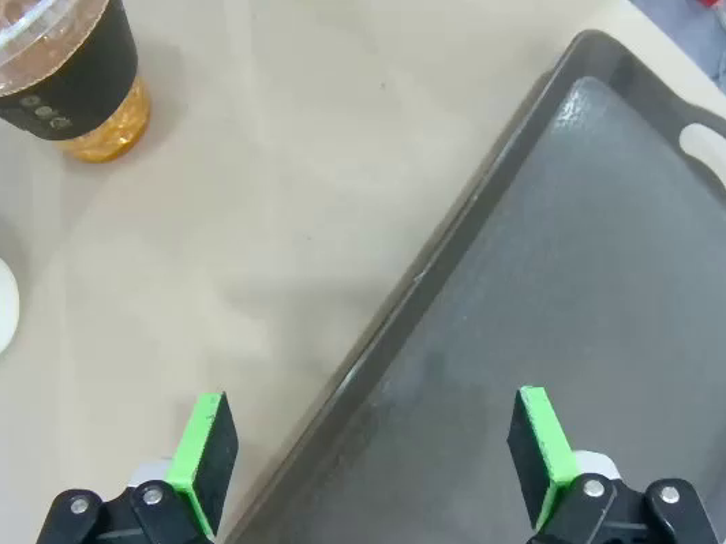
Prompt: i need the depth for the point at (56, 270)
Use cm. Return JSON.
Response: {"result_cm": 23.0}

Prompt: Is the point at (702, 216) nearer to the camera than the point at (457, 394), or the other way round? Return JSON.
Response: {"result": "point at (457, 394)"}

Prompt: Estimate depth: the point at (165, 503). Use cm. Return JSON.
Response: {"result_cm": 8.8}

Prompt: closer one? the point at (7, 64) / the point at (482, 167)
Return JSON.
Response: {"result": "point at (7, 64)"}

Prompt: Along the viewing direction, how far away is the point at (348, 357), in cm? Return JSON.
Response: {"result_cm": 24.7}

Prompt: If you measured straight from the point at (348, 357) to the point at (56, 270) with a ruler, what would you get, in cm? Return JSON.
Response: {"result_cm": 16.4}

